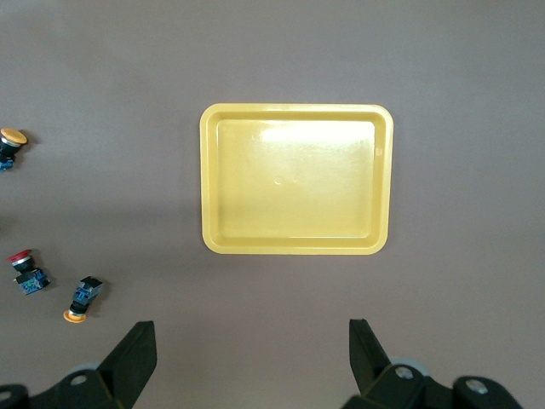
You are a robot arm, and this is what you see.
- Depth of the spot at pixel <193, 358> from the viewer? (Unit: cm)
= 65.9
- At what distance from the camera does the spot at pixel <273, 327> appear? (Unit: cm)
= 64.6
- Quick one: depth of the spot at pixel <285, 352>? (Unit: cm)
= 65.3
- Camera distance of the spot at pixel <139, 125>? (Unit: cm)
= 59.6
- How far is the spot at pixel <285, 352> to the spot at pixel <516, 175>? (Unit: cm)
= 54.7
